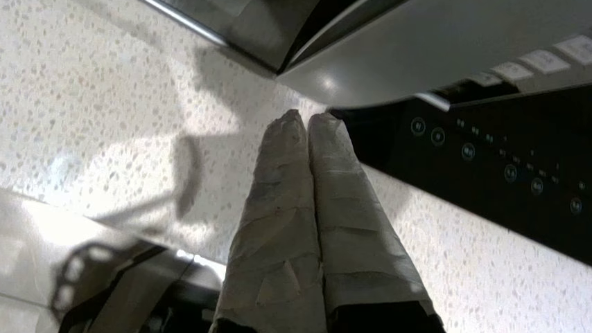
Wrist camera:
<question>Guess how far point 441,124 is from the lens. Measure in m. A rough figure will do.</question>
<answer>0.37m</answer>
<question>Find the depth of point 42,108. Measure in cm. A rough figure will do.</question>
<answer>26cm</answer>
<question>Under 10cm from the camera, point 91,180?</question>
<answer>No</answer>
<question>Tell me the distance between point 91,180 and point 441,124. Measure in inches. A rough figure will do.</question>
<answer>10in</answer>
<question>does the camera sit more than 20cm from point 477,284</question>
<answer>Yes</answer>
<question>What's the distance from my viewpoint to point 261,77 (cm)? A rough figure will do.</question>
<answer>31cm</answer>
